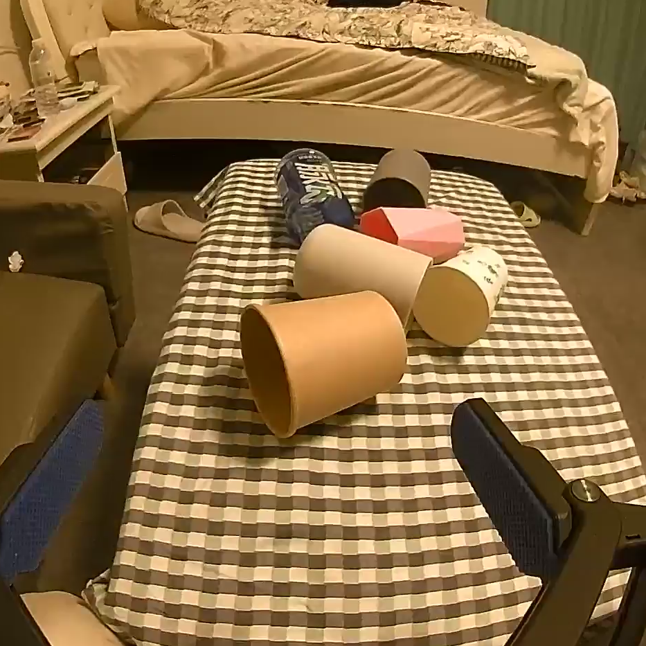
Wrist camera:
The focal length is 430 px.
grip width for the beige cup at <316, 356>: 7.1 centimeters
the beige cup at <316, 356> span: 10.7 centimeters
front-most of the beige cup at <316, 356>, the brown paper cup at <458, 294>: The beige cup
